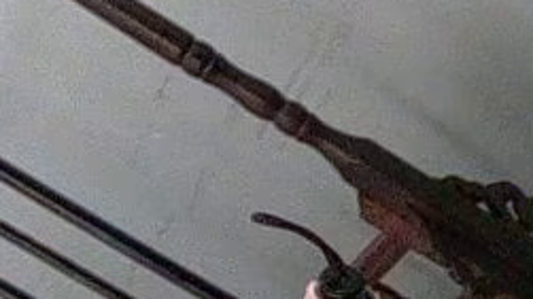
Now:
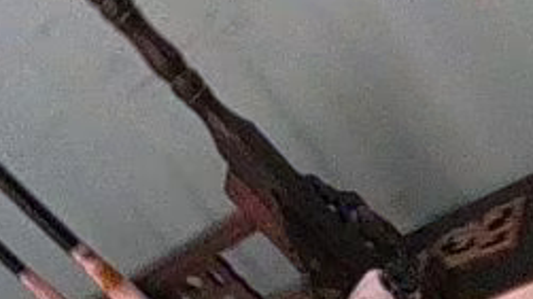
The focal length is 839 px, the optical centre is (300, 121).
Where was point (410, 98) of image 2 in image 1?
out of view
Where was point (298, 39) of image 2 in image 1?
[406, 33]
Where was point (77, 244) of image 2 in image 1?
out of view
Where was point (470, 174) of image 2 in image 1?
out of view
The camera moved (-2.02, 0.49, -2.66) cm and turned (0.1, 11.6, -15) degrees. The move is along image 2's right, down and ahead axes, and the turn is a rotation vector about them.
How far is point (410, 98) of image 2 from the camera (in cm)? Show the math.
Same point in image 1: out of view, so can't triangulate
Estimated depth ~ 43.8 cm
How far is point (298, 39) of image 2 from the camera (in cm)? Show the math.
Same point in image 1: (406, 33)
Lens distortion: small
Without the rotation = (406, 33) rotated by (-0.1, -11.6, 15) degrees = (256, 43)
Parallax in x = 256 - 298 = -42 px
Pixels from centre = 256 - 300 = -44 px
Depth = (focal length * move right - pixels from centre * move ahead) / parallax = (839 * (-2.02) - (-44) * (-2.66)) / (-42) = (-1694.78 - 117.04) / (-42) = -1811.82 / (-42) = 43.1 cm
